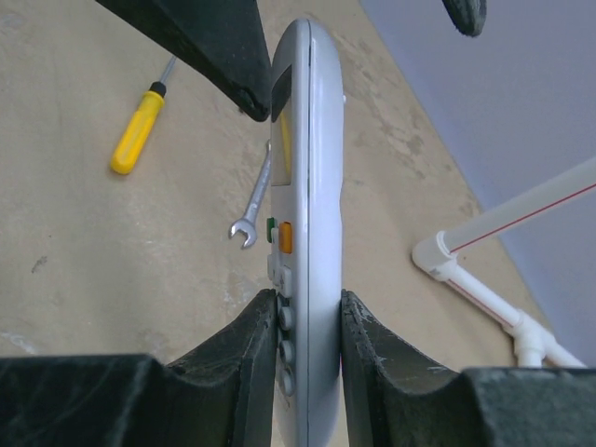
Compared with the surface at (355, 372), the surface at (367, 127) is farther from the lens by 445 mm.
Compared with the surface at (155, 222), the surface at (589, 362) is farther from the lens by 247 mm.
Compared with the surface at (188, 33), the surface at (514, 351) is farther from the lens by 349 mm.
